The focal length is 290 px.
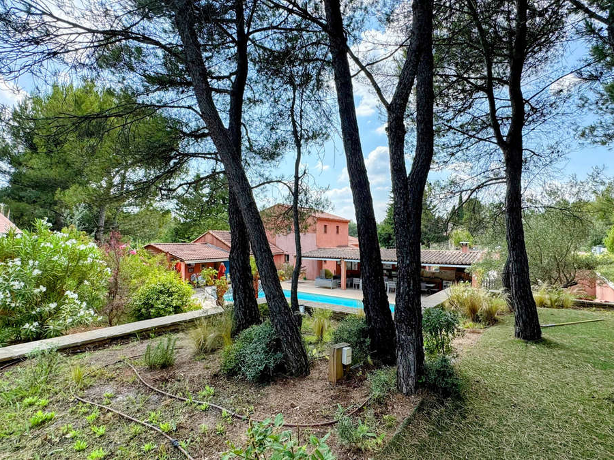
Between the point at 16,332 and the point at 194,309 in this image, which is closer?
the point at 16,332

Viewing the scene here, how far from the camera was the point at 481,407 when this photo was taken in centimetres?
257

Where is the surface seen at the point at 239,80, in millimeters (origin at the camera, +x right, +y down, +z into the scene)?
(-1082, -2443, 4827)

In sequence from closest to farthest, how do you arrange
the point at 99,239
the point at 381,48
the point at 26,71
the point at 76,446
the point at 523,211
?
1. the point at 76,446
2. the point at 26,71
3. the point at 381,48
4. the point at 523,211
5. the point at 99,239

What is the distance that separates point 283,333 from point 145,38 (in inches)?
154

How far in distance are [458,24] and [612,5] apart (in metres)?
2.95

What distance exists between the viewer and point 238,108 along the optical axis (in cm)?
491

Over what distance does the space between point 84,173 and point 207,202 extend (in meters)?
3.13

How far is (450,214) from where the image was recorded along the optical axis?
7045mm

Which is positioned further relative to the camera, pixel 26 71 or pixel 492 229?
pixel 492 229

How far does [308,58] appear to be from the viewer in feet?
15.3

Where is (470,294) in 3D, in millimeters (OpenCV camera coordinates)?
(3800, 1480, 6454)

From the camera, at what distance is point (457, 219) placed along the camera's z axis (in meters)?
7.17

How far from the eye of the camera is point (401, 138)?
116 inches

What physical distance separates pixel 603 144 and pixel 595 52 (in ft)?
6.25

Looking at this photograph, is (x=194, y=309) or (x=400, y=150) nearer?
(x=400, y=150)

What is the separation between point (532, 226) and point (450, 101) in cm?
641

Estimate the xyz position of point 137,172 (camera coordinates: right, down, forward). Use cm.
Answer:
(-294, -102, 531)

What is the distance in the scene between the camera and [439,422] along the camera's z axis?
2.33 metres

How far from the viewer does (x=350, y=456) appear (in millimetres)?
1999

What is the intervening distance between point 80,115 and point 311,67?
3.64 metres

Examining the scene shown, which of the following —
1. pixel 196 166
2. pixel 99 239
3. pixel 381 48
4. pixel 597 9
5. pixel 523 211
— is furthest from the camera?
pixel 99 239

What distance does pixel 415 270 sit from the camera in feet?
8.99
